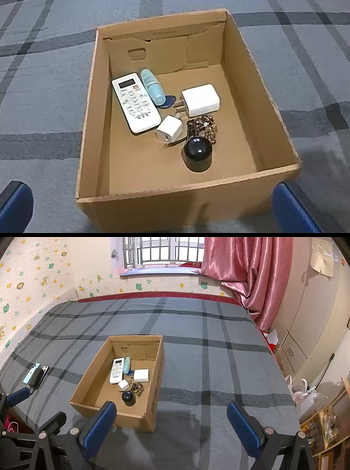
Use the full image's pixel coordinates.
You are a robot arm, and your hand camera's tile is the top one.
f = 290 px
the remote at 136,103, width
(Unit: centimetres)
4.8 cm.
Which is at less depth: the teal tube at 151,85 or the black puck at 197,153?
The black puck.
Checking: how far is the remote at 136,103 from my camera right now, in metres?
0.452 m.
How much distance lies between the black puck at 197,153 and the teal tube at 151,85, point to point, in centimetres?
15.4 cm.
